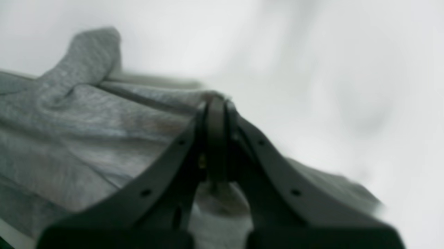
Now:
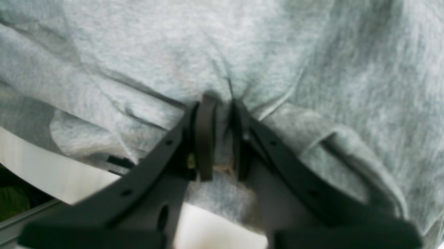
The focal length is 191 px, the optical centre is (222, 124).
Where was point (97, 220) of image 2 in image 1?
on the gripper
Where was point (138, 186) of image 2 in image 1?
on the gripper
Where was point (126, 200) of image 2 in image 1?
on the gripper
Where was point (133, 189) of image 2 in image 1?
on the gripper
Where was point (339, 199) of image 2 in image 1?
on the gripper
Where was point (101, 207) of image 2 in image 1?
on the gripper
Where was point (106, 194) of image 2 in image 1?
on the gripper
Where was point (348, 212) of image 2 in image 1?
on the gripper
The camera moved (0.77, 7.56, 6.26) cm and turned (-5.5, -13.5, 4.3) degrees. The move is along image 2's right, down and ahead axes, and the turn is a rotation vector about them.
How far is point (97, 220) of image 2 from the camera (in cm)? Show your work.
In image 1: it moves with the camera, so can't triangulate
Estimated depth: about 4.8 cm
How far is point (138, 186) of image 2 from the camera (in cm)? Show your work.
In image 1: it moves with the camera, so can't triangulate
Estimated depth: about 6.1 cm
